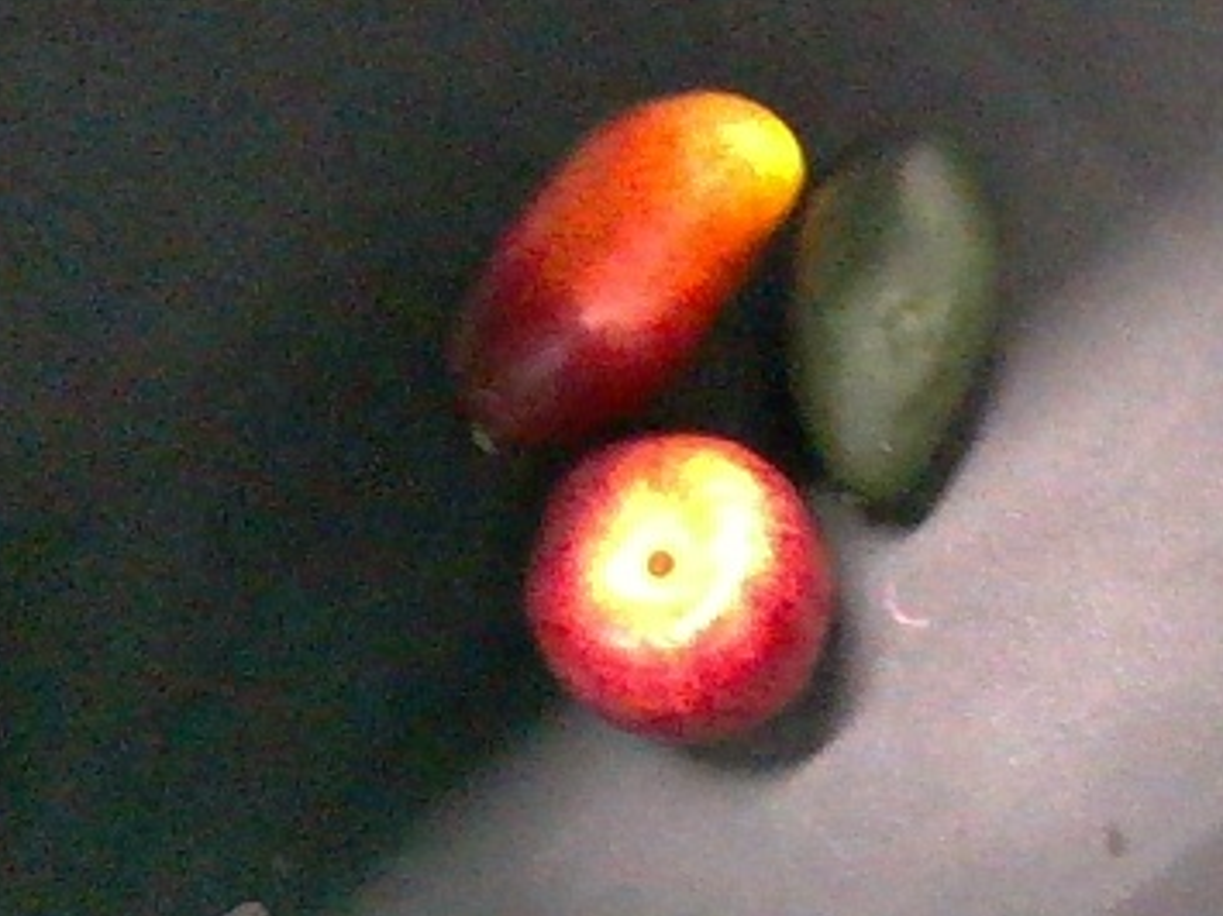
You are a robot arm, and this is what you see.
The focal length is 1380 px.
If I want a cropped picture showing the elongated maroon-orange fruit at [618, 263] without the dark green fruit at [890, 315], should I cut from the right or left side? right
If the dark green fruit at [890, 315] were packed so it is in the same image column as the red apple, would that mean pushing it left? yes
